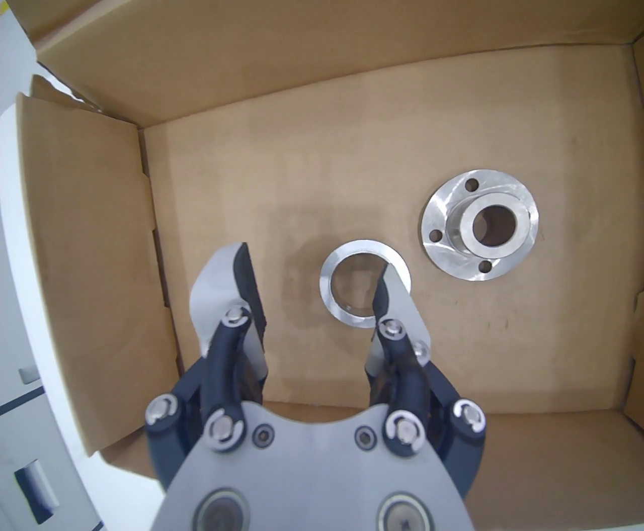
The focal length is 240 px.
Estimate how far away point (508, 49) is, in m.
0.110
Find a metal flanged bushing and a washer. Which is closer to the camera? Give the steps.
Metal flanged bushing: at (475, 210), depth ~ 10.4 cm
Washer: at (347, 249), depth ~ 12.8 cm
Comparison: 10.4 < 12.8
Answer: metal flanged bushing
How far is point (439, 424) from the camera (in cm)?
7.0
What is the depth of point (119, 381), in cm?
14.2
